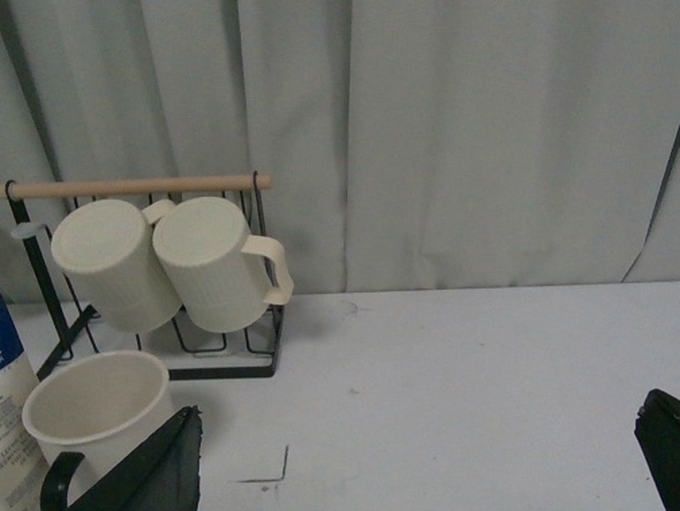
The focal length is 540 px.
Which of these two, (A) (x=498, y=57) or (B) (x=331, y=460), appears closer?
(B) (x=331, y=460)

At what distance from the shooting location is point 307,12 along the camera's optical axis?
1.502 feet

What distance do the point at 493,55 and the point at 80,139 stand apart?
1.292 ft

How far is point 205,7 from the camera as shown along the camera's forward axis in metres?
0.448

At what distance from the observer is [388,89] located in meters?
0.487

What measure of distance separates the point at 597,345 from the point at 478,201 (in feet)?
0.630

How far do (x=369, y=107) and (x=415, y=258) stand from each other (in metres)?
0.189

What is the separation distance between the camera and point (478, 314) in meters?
0.593

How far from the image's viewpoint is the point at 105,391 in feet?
1.357

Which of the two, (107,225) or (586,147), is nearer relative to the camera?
(107,225)

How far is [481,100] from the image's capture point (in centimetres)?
49.9

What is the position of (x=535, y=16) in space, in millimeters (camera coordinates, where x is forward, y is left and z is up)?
(461, -166, 202)

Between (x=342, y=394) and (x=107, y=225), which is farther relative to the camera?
(x=342, y=394)

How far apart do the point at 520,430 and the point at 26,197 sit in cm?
47.6

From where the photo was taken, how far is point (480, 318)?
1.928ft

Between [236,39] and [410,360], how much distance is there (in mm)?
332

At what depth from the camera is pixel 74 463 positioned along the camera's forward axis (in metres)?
0.324

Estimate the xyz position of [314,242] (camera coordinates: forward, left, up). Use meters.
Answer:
(0.597, 0.028, 0.014)

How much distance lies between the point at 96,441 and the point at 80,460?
0.016 m

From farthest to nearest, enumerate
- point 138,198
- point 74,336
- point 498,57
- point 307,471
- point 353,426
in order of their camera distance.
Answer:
point 74,336, point 138,198, point 498,57, point 353,426, point 307,471

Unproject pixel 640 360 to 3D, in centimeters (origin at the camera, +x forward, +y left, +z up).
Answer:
(51.4, -29.7, -10.4)

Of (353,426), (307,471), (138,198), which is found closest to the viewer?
(307,471)

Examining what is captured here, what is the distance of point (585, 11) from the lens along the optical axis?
459 millimetres
